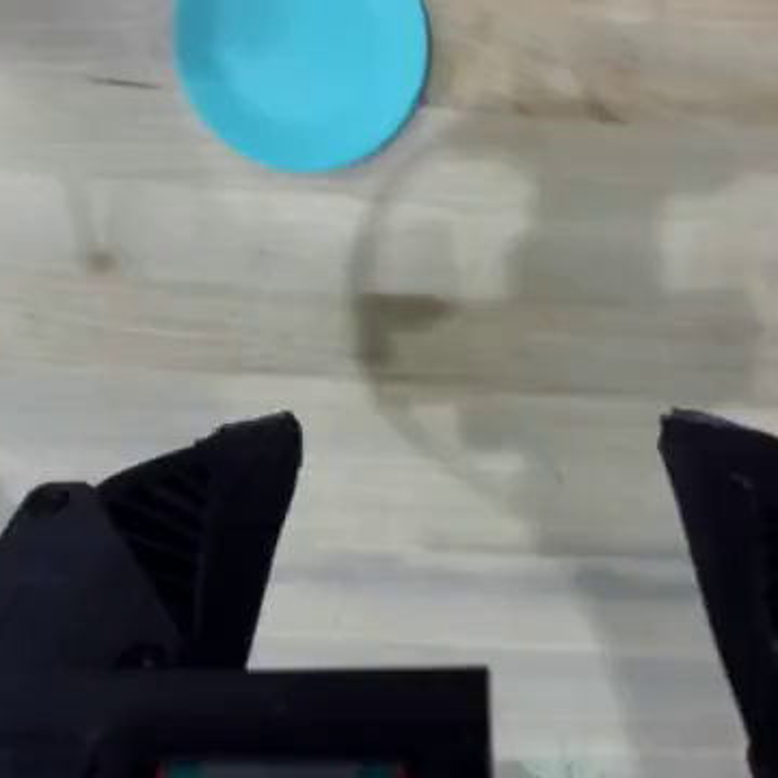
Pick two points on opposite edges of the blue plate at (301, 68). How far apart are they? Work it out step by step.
Real span ~ 10.9 cm
Edge pixels: (182, 85), (422, 85)
Apparent span = 422 - 182 = 240 px
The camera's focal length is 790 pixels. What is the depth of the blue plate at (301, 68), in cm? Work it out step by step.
Depth = focal length * real span / apparent span = 790 * 10.9 / 240 = 35.9 cm
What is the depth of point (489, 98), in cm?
37.3
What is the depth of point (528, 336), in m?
0.397
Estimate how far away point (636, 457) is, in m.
0.411
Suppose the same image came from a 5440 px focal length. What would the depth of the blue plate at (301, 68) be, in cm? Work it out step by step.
Depth = focal length * real span / apparent span = 5440 * 10.9 / 240 = 247.1 cm
